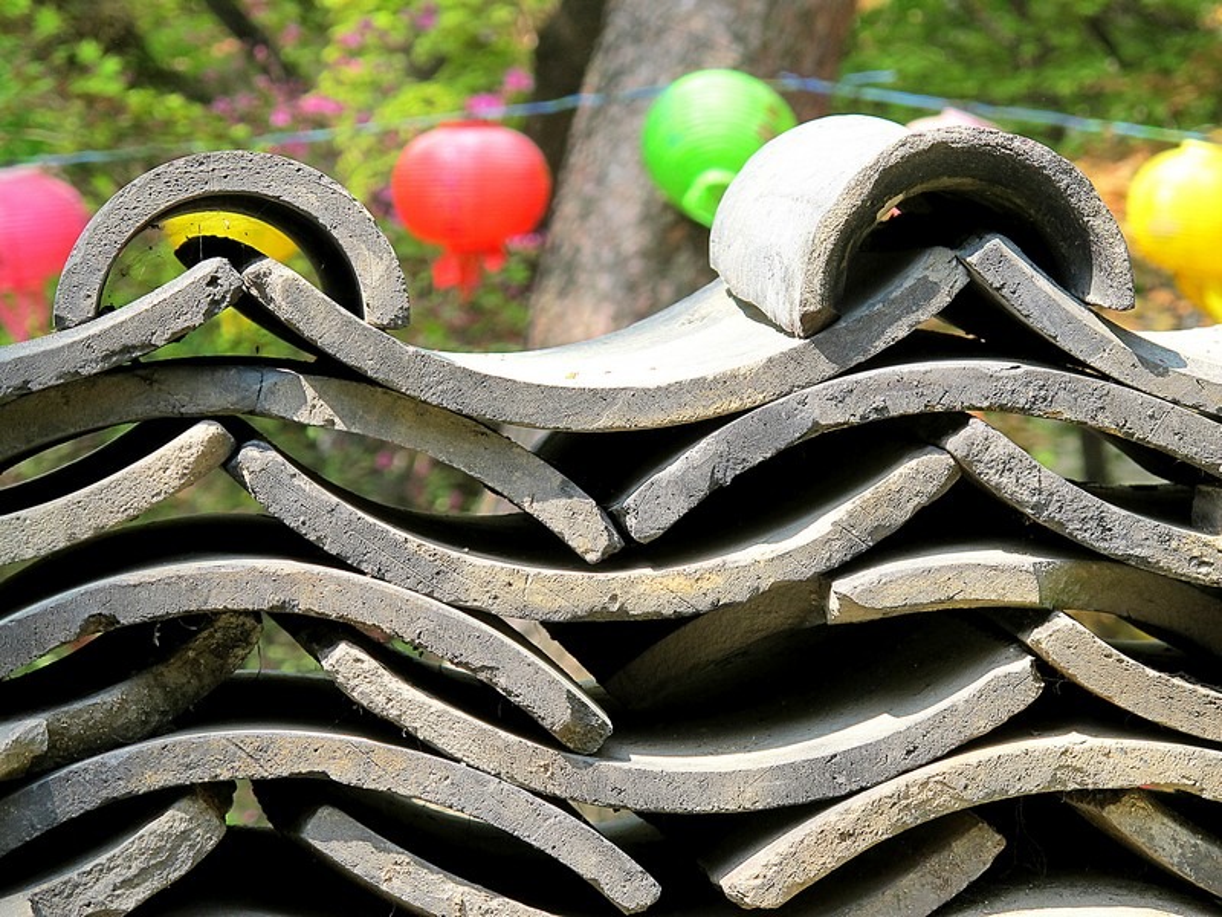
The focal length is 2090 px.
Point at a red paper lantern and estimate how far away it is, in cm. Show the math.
Position in the image: (469, 194)
Edge pixels: (434, 283), (501, 126)
Span in the image = √((501 - 434)² + (283 - 126)²) = 171 px
Actual span ≈ 32.1 cm
Distance = focal length × actual span / span in the image = 2090 × 32.1 / 171 = 392.3 cm
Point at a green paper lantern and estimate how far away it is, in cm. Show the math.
Position in the image: (709, 135)
Edge pixels: (660, 188), (759, 80)
Span in the image = √((759 - 660)² + (188 - 80)²) = 147 px
Actual span ≈ 25.2 cm
Distance = focal length × actual span / span in the image = 2090 × 25.2 / 147 = 358.3 cm
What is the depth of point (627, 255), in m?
3.823
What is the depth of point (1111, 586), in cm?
190.2
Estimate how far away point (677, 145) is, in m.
3.543
